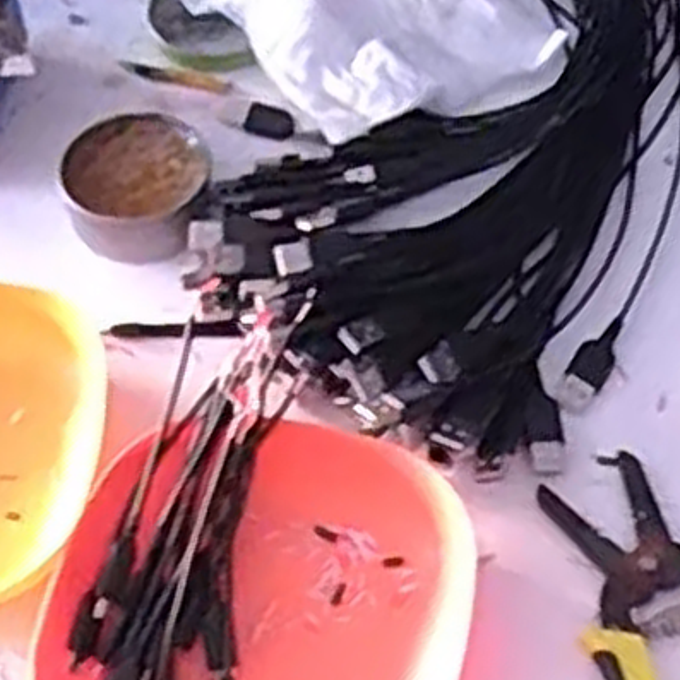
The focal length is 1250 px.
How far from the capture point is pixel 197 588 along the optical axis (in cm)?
43.5

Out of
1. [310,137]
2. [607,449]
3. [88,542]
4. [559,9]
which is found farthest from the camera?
[559,9]

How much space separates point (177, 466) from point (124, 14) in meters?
0.286

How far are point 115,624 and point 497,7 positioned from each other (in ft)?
1.187

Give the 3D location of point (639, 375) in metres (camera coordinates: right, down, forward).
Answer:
(0.121, 0.015, 0.501)

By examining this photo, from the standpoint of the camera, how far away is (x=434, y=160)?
55.8cm

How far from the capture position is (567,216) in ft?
1.778

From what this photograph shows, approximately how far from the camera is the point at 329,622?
0.441 metres

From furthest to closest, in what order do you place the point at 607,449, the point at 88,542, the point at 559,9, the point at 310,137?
the point at 559,9, the point at 310,137, the point at 607,449, the point at 88,542

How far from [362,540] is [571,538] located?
3.07 inches

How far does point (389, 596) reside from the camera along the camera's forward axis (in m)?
0.446

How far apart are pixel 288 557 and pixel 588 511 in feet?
0.368

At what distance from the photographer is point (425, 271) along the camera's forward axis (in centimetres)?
51.0

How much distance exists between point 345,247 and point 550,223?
0.097 meters

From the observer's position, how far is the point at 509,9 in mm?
622

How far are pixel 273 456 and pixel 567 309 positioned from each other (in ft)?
0.472

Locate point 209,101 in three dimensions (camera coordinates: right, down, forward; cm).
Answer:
(-6.1, -11.2, 59.4)

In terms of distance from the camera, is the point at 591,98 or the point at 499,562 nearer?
the point at 499,562

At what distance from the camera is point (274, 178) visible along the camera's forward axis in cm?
54.9

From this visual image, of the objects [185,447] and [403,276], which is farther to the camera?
[403,276]

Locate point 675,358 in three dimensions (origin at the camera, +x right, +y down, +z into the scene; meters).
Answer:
(0.137, 0.008, 0.505)

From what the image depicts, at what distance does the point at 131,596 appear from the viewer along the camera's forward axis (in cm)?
43.1

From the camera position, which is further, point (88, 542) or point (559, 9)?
point (559, 9)
